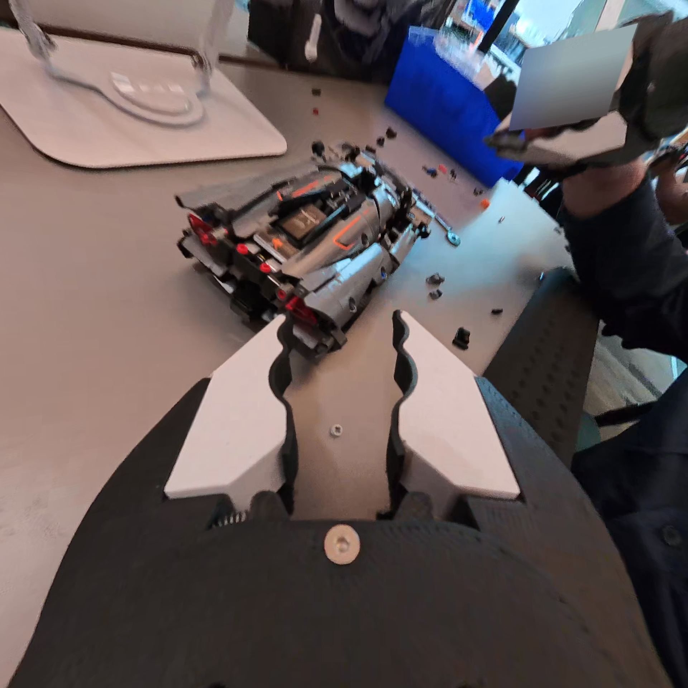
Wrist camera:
Between the grey tabletop @ [111, 230] and pixel [43, 582], the one lying at greater depth is the grey tabletop @ [111, 230].
Pixel [365, 267] appears at a camera distance of eight inches.
The distance between the lens and pixel [642, 375] is eighty-one inches.
